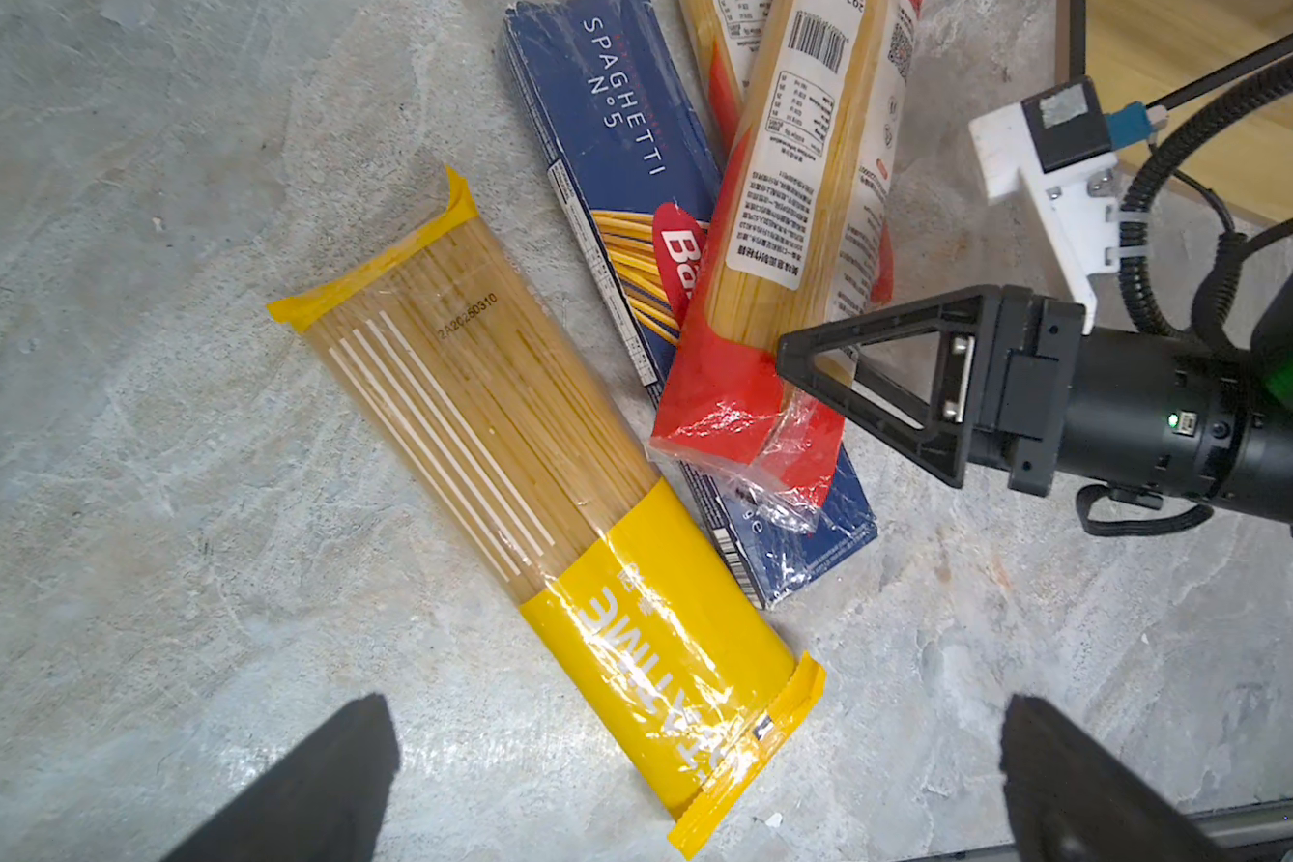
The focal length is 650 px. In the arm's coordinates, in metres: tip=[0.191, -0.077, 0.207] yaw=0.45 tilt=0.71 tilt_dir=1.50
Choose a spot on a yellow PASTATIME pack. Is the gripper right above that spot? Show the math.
Yellow PASTATIME pack: pixel (522, 464)
Going straight down, the gripper lands at: (528, 542)
Gap right in the picture ≈ -0.004 m
Gap up in the picture ≈ 0.029 m
Picture right, in the arm's axes = (cos(yaw), sin(yaw)) = (cos(0.45), sin(0.45)) = (0.900, 0.435)
Picture up, in the arm's axes = (-sin(yaw), cos(yaw)) = (-0.435, 0.900)
Move = gap right * picture right + gap up * picture up = -0.004 * (0.900, 0.435) + 0.029 * (-0.435, 0.900) = (-0.016, 0.024) m
Target = tip + move = (0.191, -0.077) + (-0.016, 0.024) = (0.175, -0.053) m
Length of the move = sqrt((-0.016)^2 + 0.024^2) = 0.029 m
Lined up (within 0.02 m)? 0.029 >= 0.02, so no
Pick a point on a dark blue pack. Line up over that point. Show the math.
Dark blue pack: pixel (604, 125)
Going straight down, the gripper lands at: (528, 542)
Gap right in the picture ≈ 0.024 m
Gap up in the picture ≈ 0.165 m
Picture right, in the arm's axes = (cos(yaw), sin(yaw)) = (cos(0.45), sin(0.45)) = (0.900, 0.435)
Picture up, in the arm's axes = (-sin(yaw), cos(yaw)) = (-0.435, 0.900)
Move = gap right * picture right + gap up * picture up = 0.024 * (0.900, 0.435) + 0.165 * (-0.435, 0.900) = (-0.050, 0.159) m
Target = tip + move = (0.191, -0.077) + (-0.050, 0.159) = (0.141, 0.082) m
Length of the move = sqrt((-0.050)^2 + 0.159^2) = 0.167 m
Lined up before moving (within 0.02 m)? 0.167 >= 0.02, so no
